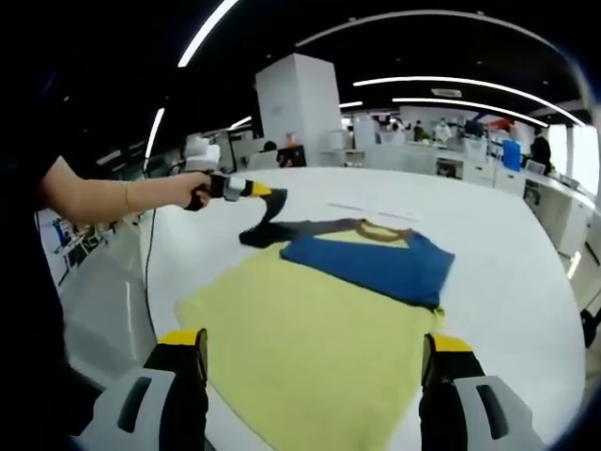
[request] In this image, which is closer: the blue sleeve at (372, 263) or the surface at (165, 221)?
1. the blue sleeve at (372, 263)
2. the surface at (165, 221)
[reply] 1.
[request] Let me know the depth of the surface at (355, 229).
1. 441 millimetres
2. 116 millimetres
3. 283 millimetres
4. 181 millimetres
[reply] 1.
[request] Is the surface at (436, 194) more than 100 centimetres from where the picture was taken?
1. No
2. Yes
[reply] 1.
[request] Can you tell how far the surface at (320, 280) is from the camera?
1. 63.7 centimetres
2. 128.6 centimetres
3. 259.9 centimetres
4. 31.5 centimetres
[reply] 4.
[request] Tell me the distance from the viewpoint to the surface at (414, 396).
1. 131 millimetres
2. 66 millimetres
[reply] 1.
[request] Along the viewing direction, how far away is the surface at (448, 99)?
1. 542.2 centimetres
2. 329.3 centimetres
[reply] 2.
